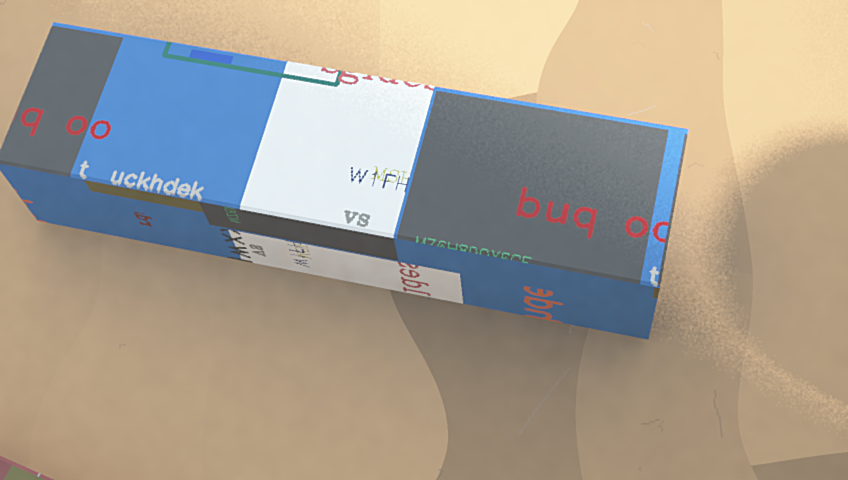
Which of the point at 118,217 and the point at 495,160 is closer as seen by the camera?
the point at 495,160

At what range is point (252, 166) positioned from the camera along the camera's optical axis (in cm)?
35.9

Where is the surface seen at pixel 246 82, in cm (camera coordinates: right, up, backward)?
(-4.8, 4.3, -37.0)

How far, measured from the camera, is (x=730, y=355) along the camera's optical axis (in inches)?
14.43

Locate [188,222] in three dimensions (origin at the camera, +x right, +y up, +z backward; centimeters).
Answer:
(-6.4, 0.5, -37.1)

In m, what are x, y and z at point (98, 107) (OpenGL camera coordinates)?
(-0.089, 0.036, -0.370)

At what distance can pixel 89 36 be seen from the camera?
381mm

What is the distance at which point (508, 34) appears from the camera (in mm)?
415

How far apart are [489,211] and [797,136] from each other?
10.4 centimetres

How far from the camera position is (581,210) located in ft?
1.138

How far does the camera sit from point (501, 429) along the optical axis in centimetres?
36.2

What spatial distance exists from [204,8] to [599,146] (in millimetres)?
144

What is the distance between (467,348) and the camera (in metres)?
0.373

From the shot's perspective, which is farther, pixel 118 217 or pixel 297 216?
pixel 118 217

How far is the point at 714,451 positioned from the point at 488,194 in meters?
0.090

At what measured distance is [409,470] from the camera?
359mm

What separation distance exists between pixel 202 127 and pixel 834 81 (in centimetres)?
18.4

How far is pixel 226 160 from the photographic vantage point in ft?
1.183

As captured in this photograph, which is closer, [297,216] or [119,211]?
[297,216]

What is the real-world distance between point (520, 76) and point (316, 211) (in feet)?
0.296
